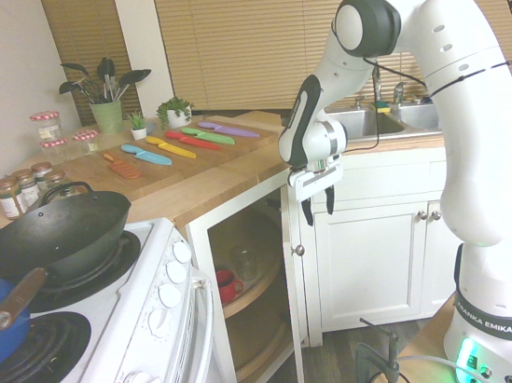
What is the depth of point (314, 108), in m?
0.80
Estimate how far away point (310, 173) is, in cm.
104.2
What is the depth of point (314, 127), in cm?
92.2
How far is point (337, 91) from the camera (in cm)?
77.5
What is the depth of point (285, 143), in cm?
89.6
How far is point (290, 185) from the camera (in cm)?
102.6
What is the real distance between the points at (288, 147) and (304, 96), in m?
0.14
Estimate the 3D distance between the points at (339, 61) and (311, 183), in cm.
41.9
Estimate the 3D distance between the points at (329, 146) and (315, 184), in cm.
18.0
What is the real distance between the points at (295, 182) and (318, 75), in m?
0.34
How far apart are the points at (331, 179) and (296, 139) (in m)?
0.29
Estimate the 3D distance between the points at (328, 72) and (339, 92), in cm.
4.8
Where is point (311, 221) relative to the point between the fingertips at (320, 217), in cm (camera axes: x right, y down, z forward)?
-3.0, 0.5, -3.6
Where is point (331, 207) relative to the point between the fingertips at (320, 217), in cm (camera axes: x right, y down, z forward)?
3.5, -3.0, 1.0
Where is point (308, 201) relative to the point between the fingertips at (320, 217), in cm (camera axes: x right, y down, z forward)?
-3.9, -5.6, -6.5
